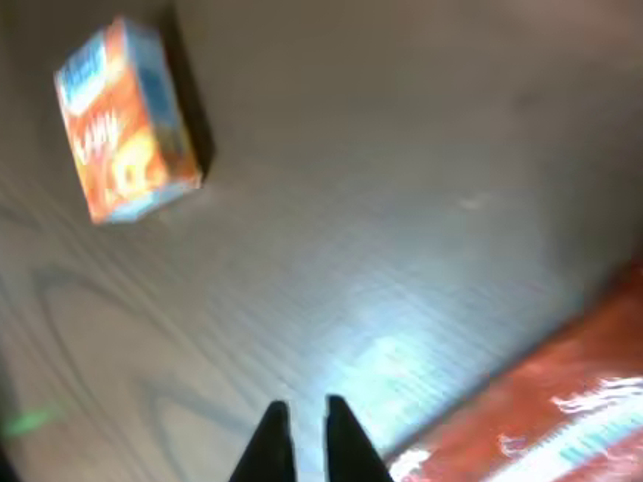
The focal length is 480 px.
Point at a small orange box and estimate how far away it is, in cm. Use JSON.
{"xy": [126, 123], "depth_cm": 20.5}
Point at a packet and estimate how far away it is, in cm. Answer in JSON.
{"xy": [596, 420], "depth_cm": 13.2}
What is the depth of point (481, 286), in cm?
16.0
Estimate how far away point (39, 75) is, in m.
0.284
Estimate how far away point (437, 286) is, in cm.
16.8
